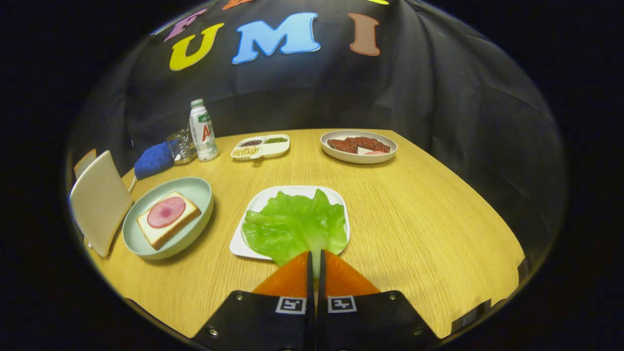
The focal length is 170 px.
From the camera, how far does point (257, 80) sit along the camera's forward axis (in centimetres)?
62.3

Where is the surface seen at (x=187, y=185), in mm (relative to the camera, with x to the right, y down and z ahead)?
(-284, 21, 311)

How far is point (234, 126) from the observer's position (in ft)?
2.356

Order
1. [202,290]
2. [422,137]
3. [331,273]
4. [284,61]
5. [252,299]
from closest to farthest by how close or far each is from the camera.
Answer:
[252,299] < [331,273] < [202,290] < [284,61] < [422,137]

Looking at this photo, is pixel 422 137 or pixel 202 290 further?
pixel 422 137

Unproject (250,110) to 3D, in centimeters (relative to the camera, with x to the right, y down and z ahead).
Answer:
(-27.9, -33.9, 68.8)

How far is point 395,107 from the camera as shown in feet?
2.216

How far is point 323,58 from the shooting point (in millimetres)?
567

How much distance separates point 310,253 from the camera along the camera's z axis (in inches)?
5.26

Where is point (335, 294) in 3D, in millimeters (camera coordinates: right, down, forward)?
(12, 76, 72)

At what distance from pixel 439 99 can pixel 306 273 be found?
2.997 ft

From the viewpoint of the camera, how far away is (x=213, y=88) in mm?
621

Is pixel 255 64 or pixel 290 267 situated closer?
pixel 290 267

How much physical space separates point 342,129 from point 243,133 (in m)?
0.454

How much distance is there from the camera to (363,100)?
666mm

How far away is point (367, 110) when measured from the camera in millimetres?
691

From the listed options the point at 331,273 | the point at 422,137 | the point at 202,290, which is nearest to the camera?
the point at 331,273

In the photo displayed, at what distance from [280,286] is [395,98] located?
2.823 ft

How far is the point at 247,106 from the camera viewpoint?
0.678 meters

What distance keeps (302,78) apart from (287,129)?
0.276 meters

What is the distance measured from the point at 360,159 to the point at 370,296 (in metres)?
0.357

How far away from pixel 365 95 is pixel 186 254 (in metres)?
0.838

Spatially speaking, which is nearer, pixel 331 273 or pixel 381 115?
pixel 331 273
